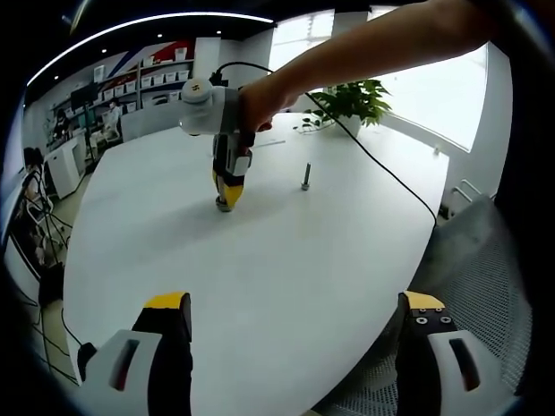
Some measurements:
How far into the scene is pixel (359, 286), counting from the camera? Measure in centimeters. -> 21.5
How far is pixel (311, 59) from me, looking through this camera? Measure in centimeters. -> 18.0
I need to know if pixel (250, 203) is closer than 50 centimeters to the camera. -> yes
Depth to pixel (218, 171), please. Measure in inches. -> 12.0
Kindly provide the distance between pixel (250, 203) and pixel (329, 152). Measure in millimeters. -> 414
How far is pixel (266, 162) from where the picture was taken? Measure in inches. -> 20.0
